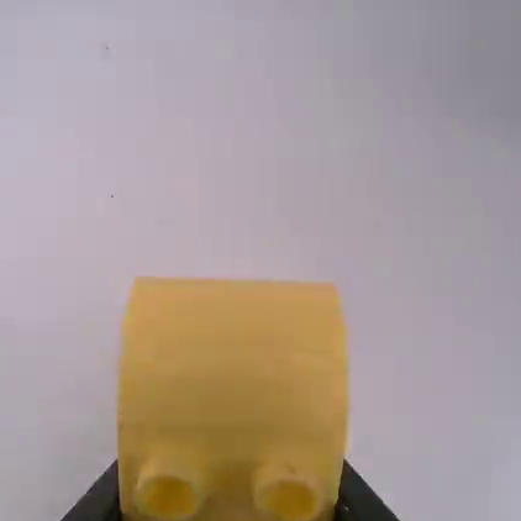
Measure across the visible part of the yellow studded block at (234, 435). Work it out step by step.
True size ≈ 3.3 cm
Opposite edges: (119, 435), (345, 435)
Size in pixels = 345 - 119 = 226 px
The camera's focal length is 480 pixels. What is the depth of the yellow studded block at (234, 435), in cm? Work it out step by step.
Distance from the camera = focal length * true size / size in pixels = 480 * 3.3 / 226 = 7.0 cm
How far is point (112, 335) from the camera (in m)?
0.202
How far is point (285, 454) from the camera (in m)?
0.070
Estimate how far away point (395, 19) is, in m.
0.240
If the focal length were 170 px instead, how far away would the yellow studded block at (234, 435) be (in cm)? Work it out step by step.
Distance from the camera = focal length * true size / size in pixels = 170 * 3.3 / 226 = 2.5 cm
